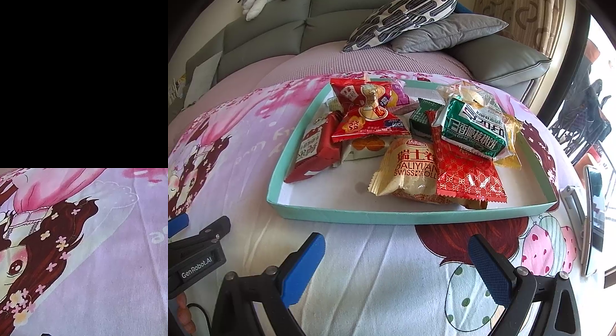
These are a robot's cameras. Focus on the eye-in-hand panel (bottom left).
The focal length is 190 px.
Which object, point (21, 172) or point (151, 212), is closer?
point (151, 212)

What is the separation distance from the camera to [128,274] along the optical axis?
146 millimetres

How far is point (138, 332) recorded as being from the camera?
0.114 metres

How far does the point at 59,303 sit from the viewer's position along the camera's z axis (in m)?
0.151

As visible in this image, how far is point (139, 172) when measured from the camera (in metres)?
0.244

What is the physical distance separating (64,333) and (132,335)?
0.172 ft

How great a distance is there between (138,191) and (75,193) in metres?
0.086

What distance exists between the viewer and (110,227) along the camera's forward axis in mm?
187

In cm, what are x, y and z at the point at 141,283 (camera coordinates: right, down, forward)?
(4.4, 2.4, 13.7)

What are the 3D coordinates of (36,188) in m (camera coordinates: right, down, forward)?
(-0.085, -0.110, 0.302)

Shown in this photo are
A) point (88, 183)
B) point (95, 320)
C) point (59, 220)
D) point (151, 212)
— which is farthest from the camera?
point (88, 183)

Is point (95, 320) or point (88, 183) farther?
point (88, 183)

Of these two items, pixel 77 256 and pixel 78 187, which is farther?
pixel 78 187

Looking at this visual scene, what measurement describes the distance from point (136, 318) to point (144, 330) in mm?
10

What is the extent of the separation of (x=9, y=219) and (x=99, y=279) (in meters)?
0.185

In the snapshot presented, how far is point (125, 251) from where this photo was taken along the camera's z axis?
0.161 meters

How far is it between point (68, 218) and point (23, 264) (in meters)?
0.072

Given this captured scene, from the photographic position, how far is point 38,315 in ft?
0.495

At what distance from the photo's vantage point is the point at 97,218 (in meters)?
0.202

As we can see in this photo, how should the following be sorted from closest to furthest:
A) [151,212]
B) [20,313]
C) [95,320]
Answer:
[95,320] < [20,313] < [151,212]

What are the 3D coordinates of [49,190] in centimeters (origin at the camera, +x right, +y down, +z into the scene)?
(-5.6, -9.7, 28.1)

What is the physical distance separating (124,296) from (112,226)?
7.9 cm

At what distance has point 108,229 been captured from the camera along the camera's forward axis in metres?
0.185
